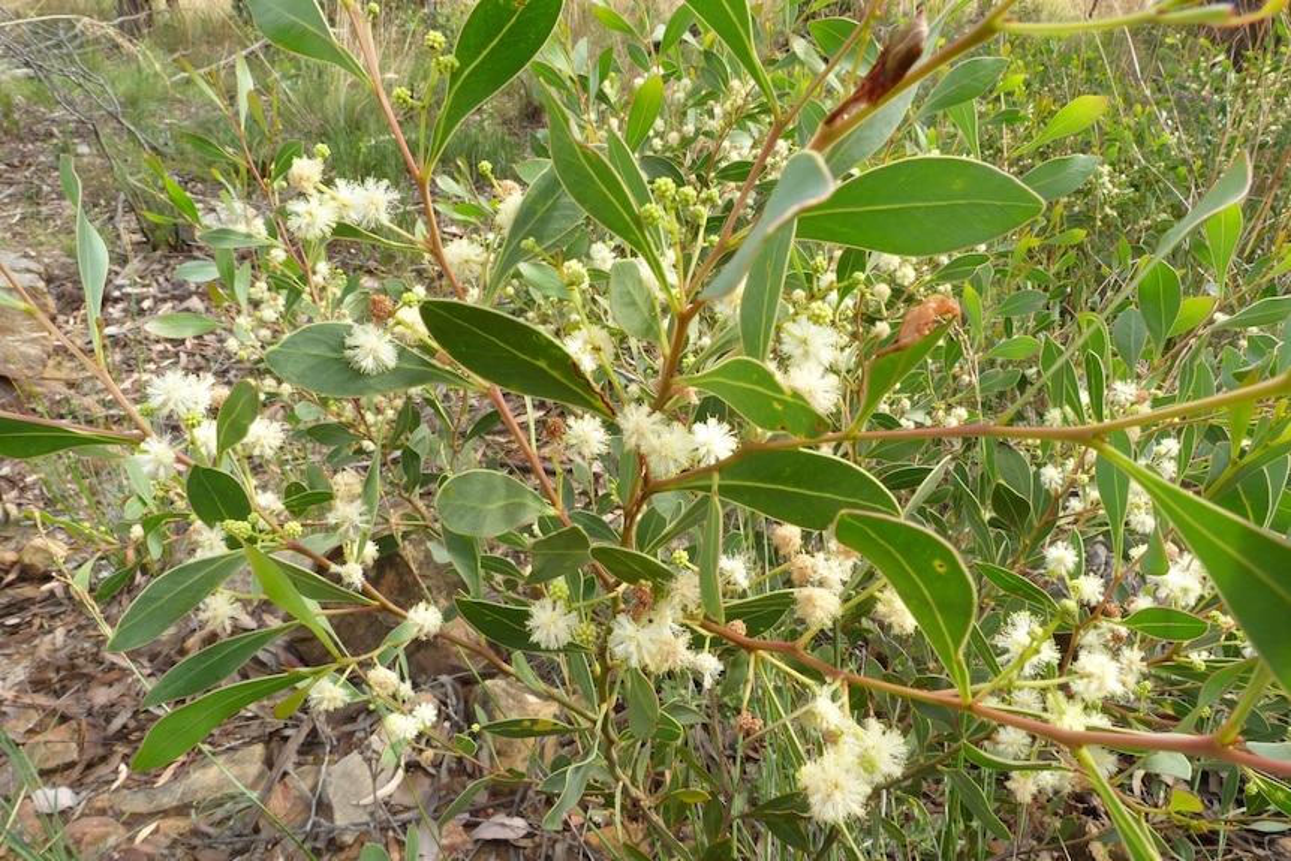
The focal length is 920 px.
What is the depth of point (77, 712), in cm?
75.5
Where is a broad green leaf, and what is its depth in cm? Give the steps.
Location: (921, 207)
Endpoints: (799, 219), (1038, 195)
Apparent span = sqrt((1038 - 799)**2 + (219 - 195)**2) = 240 px
Real span ~ 7.3 cm
Depth = focal length * real span / apparent span = 920 * 7.3 / 240 = 28.0 cm
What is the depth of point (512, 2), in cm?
31.8
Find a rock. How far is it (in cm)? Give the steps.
Location: (199, 783)
Endpoints: (116, 807), (264, 762)
Apparent span = sqrt((264 - 116)**2 + (807 - 762)**2) = 155 px
Real span ~ 11.6 cm
Depth = focal length * real span / apparent span = 920 * 11.6 / 155 = 68.9 cm
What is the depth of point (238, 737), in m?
0.73
